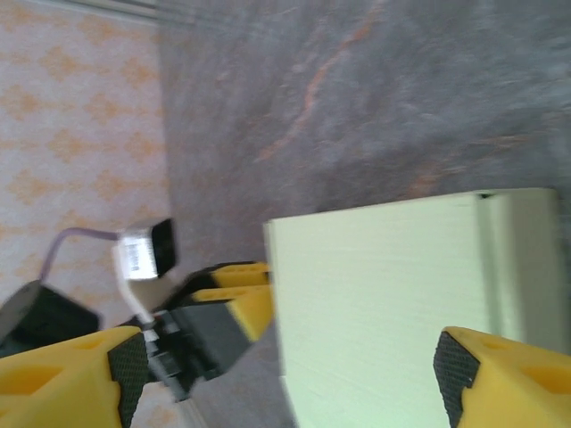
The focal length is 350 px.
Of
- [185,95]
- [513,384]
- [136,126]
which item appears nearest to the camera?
[513,384]

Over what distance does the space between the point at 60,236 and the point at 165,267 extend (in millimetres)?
464

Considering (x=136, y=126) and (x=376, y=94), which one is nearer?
(x=376, y=94)

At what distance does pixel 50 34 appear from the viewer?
59.1 centimetres

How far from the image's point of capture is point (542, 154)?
0.429ft

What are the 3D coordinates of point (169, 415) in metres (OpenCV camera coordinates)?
(-0.255, 0.439, 0.740)

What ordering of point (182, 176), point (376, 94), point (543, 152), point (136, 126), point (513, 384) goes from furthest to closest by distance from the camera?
point (136, 126) > point (182, 176) > point (376, 94) > point (543, 152) > point (513, 384)

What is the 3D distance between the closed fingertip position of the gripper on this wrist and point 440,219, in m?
0.068

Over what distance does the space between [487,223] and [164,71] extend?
0.609 m

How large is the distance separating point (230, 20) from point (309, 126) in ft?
0.598

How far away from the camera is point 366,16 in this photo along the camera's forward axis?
0.200 meters

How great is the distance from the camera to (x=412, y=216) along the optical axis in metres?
0.132

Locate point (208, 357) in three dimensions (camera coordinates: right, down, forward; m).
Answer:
(-0.061, 0.110, 0.261)

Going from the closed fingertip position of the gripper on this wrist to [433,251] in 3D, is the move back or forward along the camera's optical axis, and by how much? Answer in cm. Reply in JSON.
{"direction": "forward", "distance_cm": 3.2}

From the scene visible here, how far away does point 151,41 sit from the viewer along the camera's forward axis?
0.677 metres

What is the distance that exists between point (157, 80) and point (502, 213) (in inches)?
28.15

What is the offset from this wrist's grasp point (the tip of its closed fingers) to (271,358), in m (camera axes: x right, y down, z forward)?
(-0.017, 0.107, 0.242)

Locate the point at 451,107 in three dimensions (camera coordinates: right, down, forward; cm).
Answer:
(7.5, -4.8, 16.0)

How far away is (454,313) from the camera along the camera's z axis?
4.72 inches

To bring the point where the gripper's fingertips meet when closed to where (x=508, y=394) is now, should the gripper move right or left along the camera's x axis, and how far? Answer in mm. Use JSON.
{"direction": "right", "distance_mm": 40}

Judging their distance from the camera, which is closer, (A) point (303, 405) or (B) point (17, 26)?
(A) point (303, 405)

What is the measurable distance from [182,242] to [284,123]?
14.39 inches

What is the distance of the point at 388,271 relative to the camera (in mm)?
144

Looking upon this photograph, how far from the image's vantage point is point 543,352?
0.241ft

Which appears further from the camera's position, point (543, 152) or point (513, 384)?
point (543, 152)

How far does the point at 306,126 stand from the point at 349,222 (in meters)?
0.118

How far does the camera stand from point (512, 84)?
138mm
